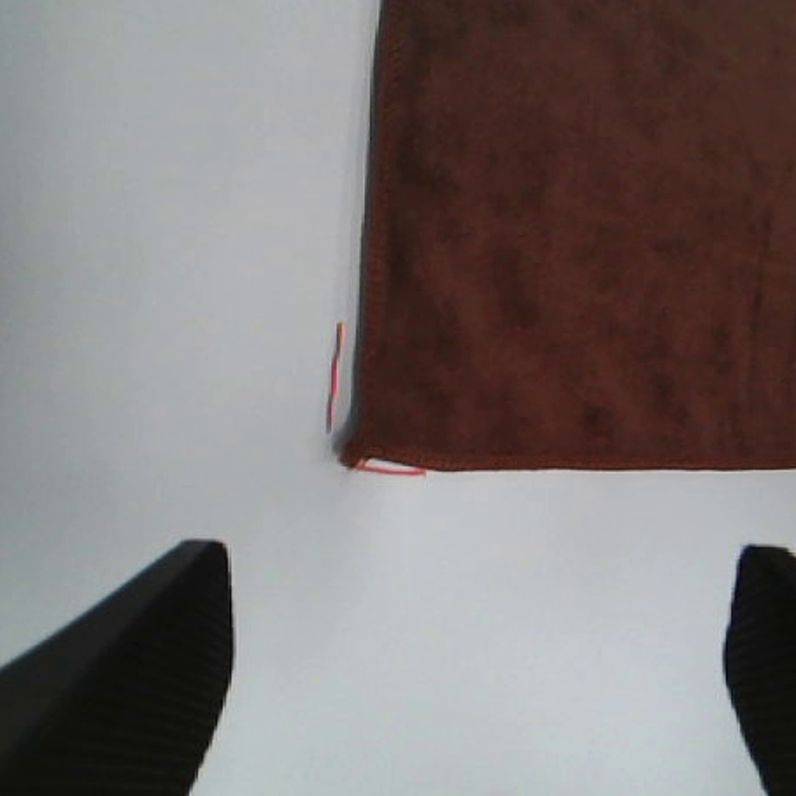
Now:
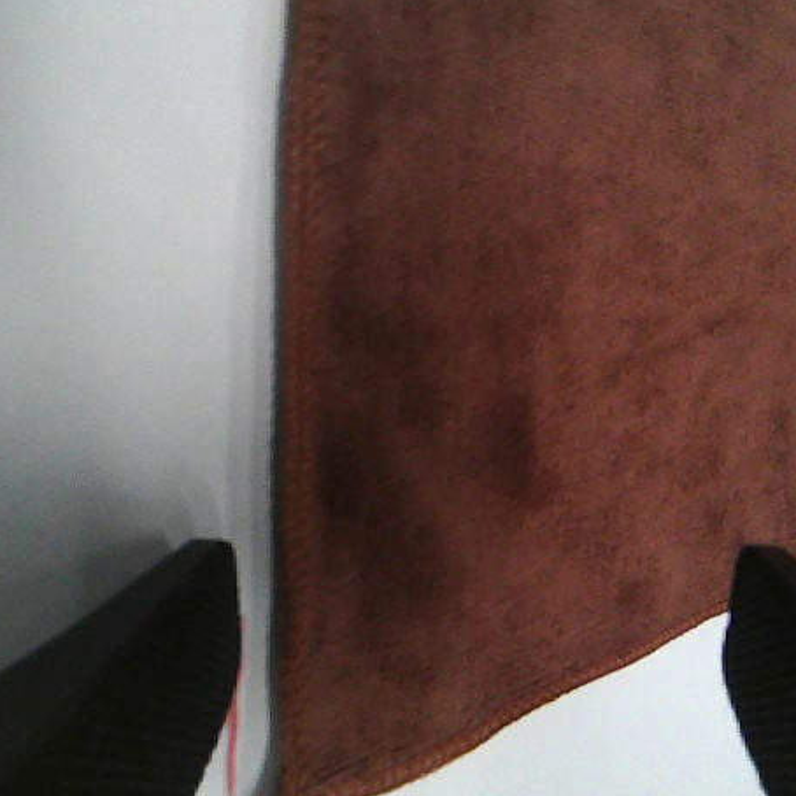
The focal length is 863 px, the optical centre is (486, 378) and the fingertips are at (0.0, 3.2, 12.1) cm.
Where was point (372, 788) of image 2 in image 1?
[410, 459]
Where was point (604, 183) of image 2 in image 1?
[575, 129]
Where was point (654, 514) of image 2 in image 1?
[613, 366]
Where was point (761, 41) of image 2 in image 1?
[695, 62]
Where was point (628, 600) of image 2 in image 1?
[592, 421]
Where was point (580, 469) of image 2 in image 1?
[555, 311]
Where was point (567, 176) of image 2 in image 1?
[548, 118]
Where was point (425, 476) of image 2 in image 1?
[450, 274]
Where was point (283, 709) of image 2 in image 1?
[361, 383]
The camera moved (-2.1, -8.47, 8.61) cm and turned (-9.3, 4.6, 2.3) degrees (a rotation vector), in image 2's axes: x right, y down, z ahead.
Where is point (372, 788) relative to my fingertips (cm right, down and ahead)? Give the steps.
Match in image 1: (410, 459)
Lens distortion: small
Without the rotation = (410, 459) rotated by (9.3, -4.6, -2.3) degrees = (340, 323)
Parallax in y = 323 - 788 = -465 px
Pixels from centre = 323 - 378 = -55 px
Depth = (focal length * move down - pixels from centre * move ahead) / parallax = (863 * (-8.47) - (-55) * 8.61) / (-465) = (-7309.61 - (-473.55)) / (-465) = -6836.06 / (-465) = 14.7 cm
Right of the camera = (x - centre x) * depth / focal length = (372 - 486) * 14.7 / 863 = -1.9 cm
Down from the camera = (y - centre y) * depth / focal length = (788 - 378) * 14.7 / 863 = 7.0 cm
Offset = (right, down, depth) - fingertips = (-1.9, 7.0, 14.7) - (0.0, 3.2, 12.1) = (-1.9, 3.8, 2.6) cm
Between the fingers? no
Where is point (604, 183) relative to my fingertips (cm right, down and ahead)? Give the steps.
Match in image 1: (575, 129)
Lens distortion: small
Without the rotation = (575, 129) rotated by (9.3, -4.6, -2.3) degrees = (495, -32)
Parallax in y = -32 - 183 = -215 px
Pixels from centre = -32 - 378 = -410 px
Depth = (focal length * move down - pixels from centre * move ahead) / parallax = (863 * (-8.47) - (-410) * 8.61) / (-215) = (-7309.61 - (-3530.1)) / (-215) = -3779.51 / (-215) = 17.6 cm
Right of the camera = (x - centre x) * depth / focal length = (604 - 486) * 17.6 / 863 = 2.4 cm
Down from the camera = (y - centre y) * depth / focal length = (183 - 378) * 17.6 / 863 = -4.0 cm
Offset = (right, down, depth) - fingertips = (2.4, -4.0, 17.6) - (0.0, 3.2, 12.1) = (2.4, -7.2, 5.5) cm
Between the fingers? no
